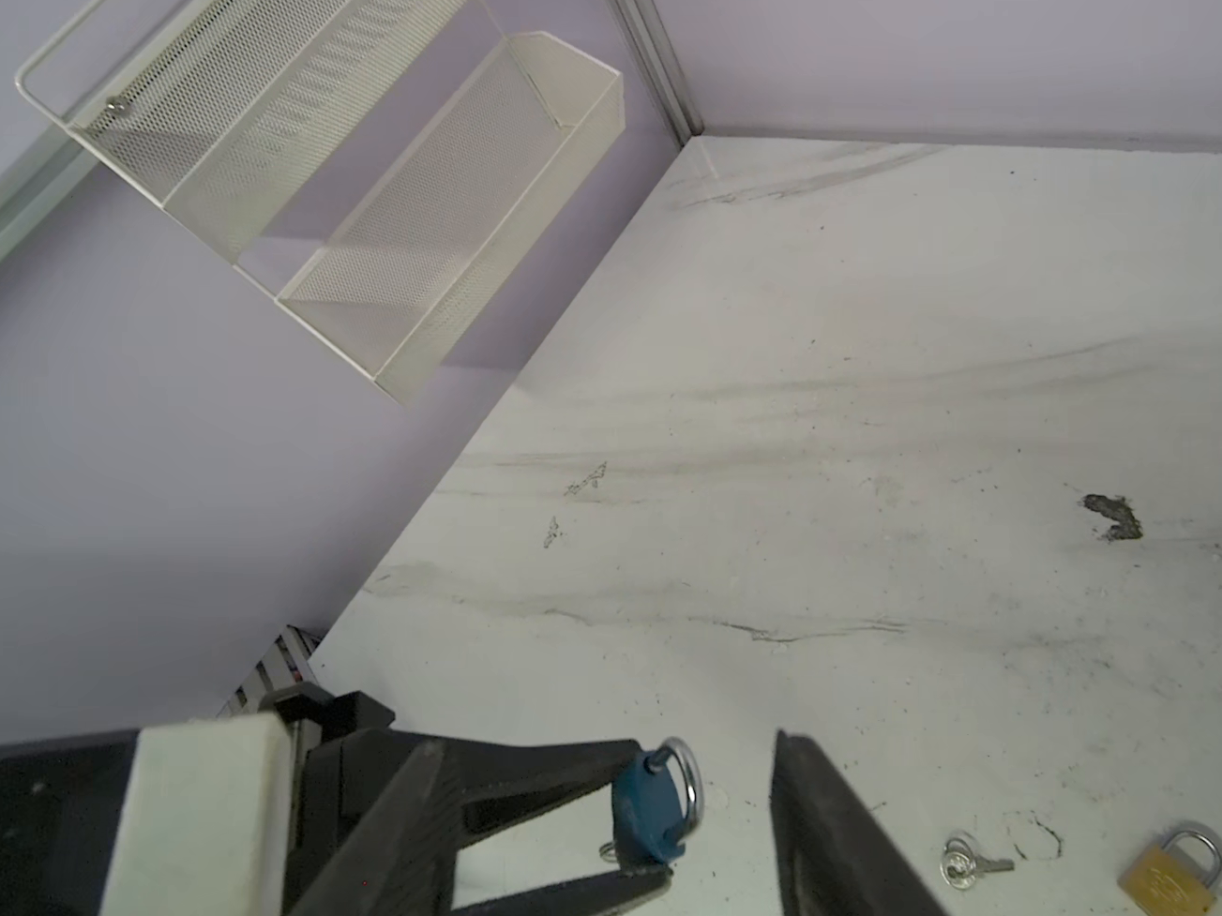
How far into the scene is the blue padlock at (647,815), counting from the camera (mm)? around 167mm
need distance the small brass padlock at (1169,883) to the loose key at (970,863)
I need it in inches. around 3.0in
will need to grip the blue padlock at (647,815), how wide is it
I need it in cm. around 2.5cm
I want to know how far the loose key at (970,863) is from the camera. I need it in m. around 0.312m
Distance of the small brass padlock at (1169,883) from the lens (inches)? around 10.7in
